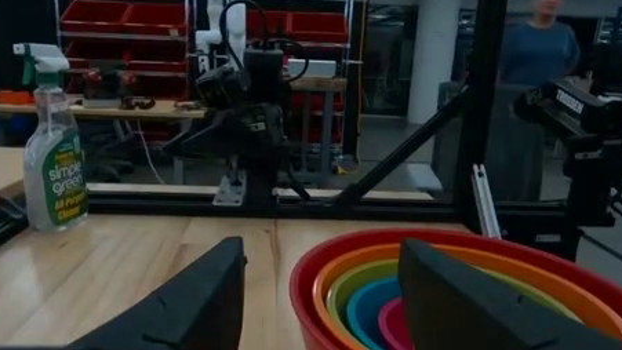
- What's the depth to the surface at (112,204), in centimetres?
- Roughly 75.7 cm from the viewpoint.
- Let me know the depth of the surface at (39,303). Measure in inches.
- Estimated at 18.9 in.
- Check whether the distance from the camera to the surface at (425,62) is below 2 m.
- no
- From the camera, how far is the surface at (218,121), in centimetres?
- Roughly 58.8 cm from the viewpoint.
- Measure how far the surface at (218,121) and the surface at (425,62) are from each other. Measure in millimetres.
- roughly 4879 mm
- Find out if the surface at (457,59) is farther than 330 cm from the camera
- yes
